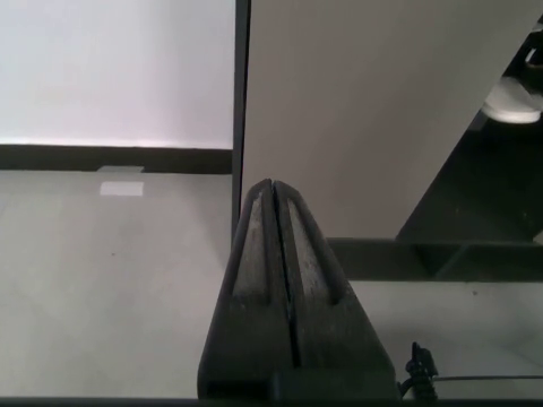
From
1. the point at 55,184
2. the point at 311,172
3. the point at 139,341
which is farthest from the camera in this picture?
the point at 55,184

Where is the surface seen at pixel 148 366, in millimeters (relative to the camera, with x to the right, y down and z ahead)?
(-148, 199, 434)

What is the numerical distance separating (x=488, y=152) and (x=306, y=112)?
393 mm

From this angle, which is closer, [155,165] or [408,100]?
[408,100]

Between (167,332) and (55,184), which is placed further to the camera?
(55,184)

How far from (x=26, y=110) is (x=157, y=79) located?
20.8cm

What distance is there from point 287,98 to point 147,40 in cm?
27.3

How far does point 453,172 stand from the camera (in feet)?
1.754

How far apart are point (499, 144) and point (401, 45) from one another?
381 mm

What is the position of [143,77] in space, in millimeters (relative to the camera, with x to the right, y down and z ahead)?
(-176, -173, 497)

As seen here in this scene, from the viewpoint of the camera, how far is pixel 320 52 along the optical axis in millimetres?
258

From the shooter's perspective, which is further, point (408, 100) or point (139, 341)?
point (139, 341)

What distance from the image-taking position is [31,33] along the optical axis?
1.431 feet

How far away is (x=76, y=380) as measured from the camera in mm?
413

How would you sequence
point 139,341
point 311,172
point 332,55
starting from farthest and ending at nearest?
point 139,341
point 311,172
point 332,55

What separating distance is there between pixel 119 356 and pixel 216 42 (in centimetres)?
41.3

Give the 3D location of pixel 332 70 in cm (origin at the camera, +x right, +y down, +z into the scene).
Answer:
(4.4, -9.6, 27.0)

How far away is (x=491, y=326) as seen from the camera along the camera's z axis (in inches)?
20.90

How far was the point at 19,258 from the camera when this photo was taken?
498mm

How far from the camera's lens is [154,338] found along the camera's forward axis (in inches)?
17.97

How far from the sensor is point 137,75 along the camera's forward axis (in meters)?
0.493

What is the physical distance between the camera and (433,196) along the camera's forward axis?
0.504 metres

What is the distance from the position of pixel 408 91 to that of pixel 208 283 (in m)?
0.356
